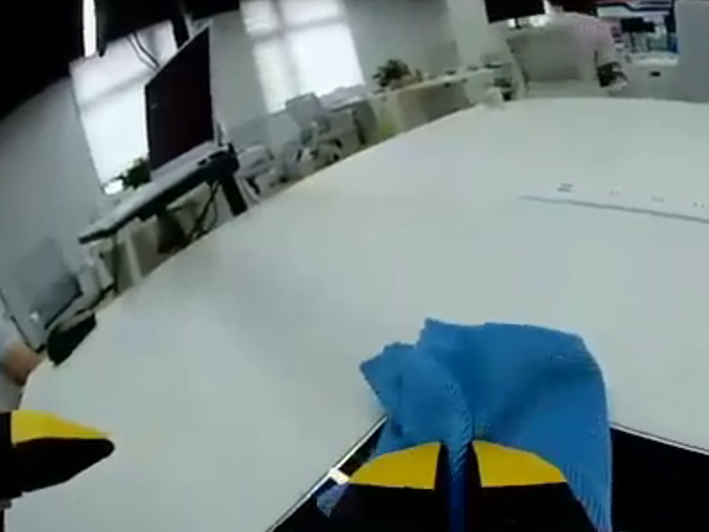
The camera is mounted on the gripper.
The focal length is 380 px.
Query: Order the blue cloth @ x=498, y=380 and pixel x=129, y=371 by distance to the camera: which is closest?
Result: the blue cloth @ x=498, y=380
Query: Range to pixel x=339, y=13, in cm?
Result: around 436.7 centimeters
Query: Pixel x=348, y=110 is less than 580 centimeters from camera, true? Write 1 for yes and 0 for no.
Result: 1
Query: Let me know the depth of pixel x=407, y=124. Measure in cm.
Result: around 340.1 centimeters
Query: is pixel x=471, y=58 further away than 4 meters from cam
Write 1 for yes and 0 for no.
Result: 1
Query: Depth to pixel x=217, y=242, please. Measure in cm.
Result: around 54.3 centimeters
